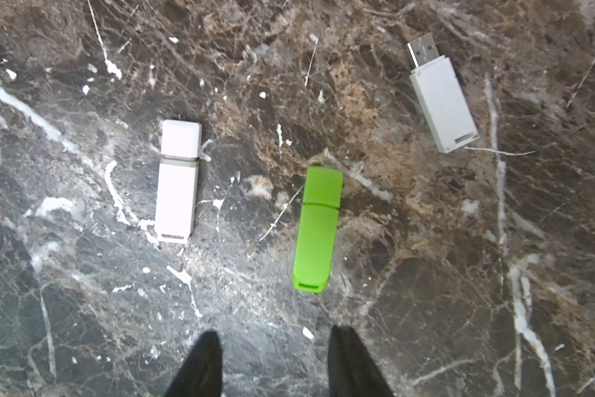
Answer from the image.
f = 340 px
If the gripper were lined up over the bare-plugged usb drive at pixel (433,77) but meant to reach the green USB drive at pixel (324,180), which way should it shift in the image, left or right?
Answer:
left
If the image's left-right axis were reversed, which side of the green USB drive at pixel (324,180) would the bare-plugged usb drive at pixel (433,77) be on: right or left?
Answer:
left
